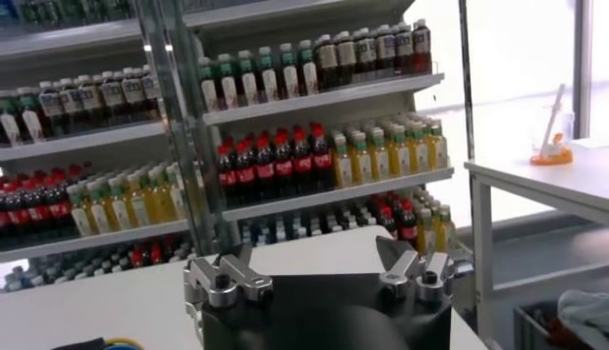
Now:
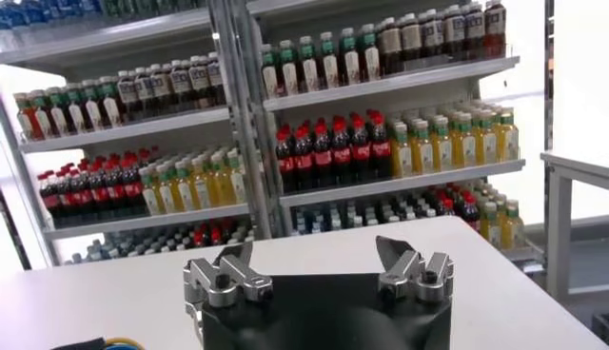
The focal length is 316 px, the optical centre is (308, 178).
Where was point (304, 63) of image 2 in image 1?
[243, 76]
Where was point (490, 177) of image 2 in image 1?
[427, 184]
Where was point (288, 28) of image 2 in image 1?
[228, 42]
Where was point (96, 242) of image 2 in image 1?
[18, 269]
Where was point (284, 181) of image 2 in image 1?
[226, 195]
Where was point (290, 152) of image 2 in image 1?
[232, 166]
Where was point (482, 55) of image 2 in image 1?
[412, 72]
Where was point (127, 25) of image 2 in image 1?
[49, 33]
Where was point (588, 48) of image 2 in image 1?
[503, 67]
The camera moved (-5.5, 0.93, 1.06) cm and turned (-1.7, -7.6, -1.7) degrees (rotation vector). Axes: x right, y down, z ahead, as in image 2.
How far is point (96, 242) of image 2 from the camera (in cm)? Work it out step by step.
Same point in image 1: (18, 269)
Lens distortion: small
Without the rotation = (18, 269) rotated by (1.7, 7.6, 1.7) degrees = (87, 243)
Shift in x = 87 - 96 = -9 px, too small to triangulate
Depth by eye ≈ 150.5 cm
